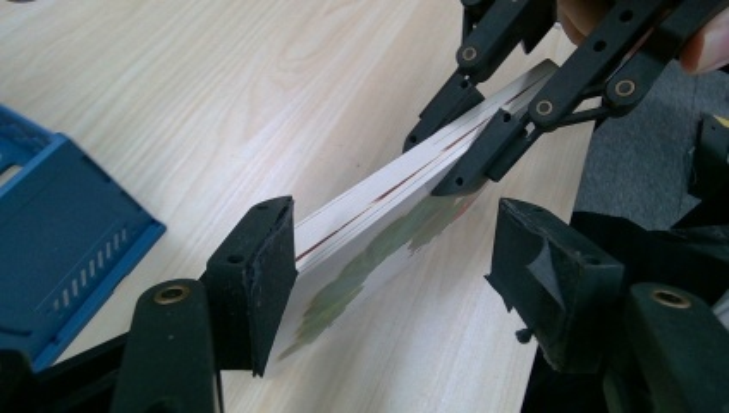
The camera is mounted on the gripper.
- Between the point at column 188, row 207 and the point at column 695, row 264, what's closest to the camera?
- The nearer one is the point at column 188, row 207.
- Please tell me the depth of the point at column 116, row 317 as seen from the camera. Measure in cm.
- Maybe 22.0 centimetres.
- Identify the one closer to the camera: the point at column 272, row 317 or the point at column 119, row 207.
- The point at column 272, row 317 is closest.
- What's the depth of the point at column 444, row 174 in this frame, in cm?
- Roughly 13.7 centimetres.
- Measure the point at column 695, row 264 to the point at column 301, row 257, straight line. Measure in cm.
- It comes to 36.4 centimetres.
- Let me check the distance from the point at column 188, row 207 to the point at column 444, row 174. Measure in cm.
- My estimate is 19.0 centimetres.
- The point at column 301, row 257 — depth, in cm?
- Roughly 9.6 centimetres from the viewpoint.
